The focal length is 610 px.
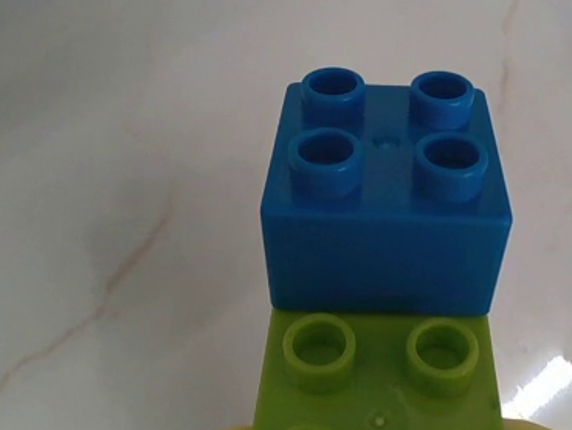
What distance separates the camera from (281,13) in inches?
7.39

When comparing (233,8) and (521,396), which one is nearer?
(233,8)

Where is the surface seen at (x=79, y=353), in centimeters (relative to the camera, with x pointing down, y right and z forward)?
(3.9, -5.8, 18.1)

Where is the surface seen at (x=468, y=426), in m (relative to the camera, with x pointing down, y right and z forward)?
(0.026, 0.022, 0.071)

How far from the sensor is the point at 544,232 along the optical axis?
205mm

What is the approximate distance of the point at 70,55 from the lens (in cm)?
17.8

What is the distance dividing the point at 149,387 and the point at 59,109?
8.3 cm

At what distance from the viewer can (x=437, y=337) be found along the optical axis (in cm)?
7.8

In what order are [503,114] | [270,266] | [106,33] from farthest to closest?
[503,114] → [106,33] → [270,266]

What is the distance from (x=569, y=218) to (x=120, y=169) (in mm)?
150

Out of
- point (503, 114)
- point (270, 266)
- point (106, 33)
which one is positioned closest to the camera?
point (270, 266)

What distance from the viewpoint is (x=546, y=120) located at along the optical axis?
20.4 centimetres

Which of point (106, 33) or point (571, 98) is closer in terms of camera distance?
point (106, 33)

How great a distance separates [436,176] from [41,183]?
13.5 centimetres

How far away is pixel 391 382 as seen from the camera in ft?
0.248

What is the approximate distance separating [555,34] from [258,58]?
0.105m

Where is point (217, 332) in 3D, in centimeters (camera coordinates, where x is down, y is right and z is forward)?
(3.6, -2.0, 18.7)

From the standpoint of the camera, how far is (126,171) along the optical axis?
7.15 inches

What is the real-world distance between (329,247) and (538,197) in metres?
0.152

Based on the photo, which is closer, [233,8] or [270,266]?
[270,266]

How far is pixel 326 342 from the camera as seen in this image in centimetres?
8.1

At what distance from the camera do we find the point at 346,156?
0.264 feet

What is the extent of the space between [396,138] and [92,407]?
13.7cm
